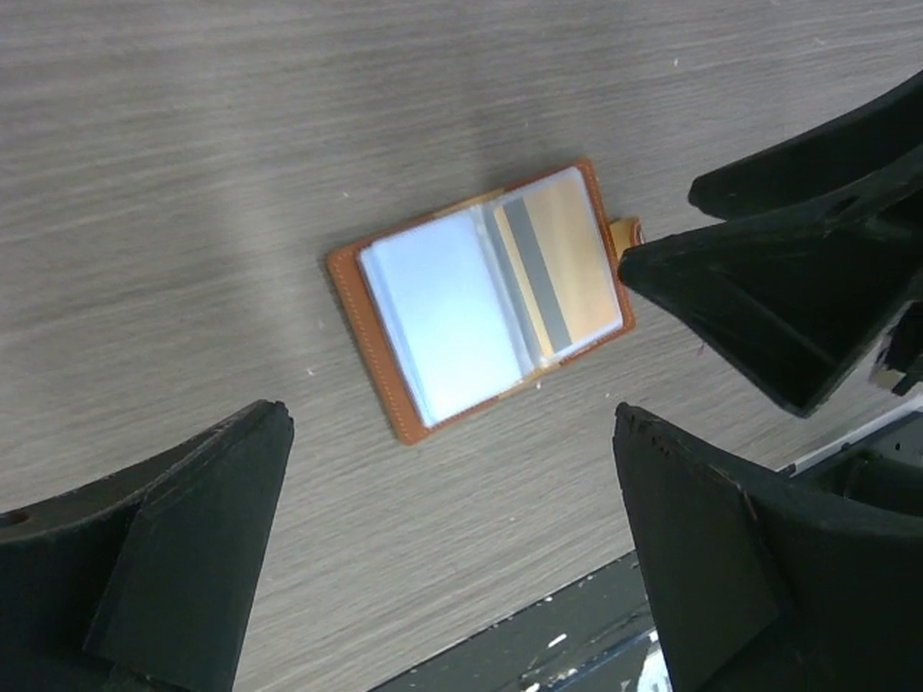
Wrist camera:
[INFO] the card holder aperture needed: 10 centimetres
[INFO] camera-to-card holder distance: 29 centimetres
